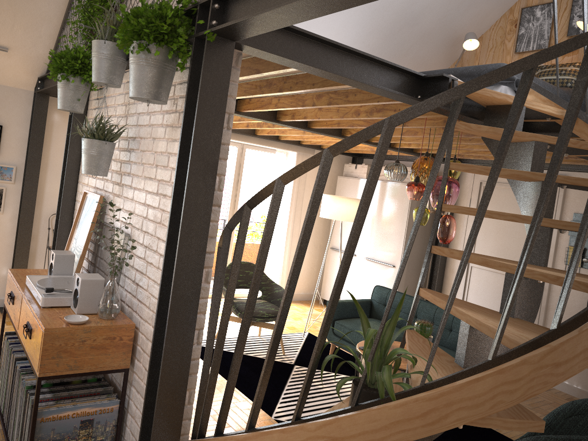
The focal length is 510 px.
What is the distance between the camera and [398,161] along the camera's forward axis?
418cm

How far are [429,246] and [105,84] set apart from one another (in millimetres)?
2034

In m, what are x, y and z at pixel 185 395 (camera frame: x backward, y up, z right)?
(-2.21, -0.85, -0.47)

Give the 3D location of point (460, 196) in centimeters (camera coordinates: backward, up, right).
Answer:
(-670, 4, 220)

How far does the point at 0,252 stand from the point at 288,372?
10.9 feet

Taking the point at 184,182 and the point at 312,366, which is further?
the point at 184,182

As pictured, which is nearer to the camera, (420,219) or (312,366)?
(420,219)

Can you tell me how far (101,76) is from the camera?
112 inches

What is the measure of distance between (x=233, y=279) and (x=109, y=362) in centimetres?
83

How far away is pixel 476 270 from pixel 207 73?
5235mm

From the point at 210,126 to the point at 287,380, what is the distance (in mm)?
3184

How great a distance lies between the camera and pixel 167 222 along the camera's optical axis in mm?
2475

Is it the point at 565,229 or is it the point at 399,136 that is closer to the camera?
the point at 565,229

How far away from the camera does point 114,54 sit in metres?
2.85

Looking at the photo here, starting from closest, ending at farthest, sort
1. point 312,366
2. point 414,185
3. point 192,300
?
point 312,366, point 192,300, point 414,185

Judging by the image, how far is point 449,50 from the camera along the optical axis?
6.72 meters

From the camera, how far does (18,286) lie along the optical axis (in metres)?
3.01

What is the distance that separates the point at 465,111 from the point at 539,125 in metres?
0.68

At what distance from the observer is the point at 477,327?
6.90 ft

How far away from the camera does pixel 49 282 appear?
9.48 feet

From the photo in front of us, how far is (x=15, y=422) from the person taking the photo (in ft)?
8.99

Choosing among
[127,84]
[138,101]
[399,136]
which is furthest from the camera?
[399,136]

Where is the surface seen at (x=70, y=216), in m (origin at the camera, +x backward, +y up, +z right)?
(-3.95, -0.13, -1.74)
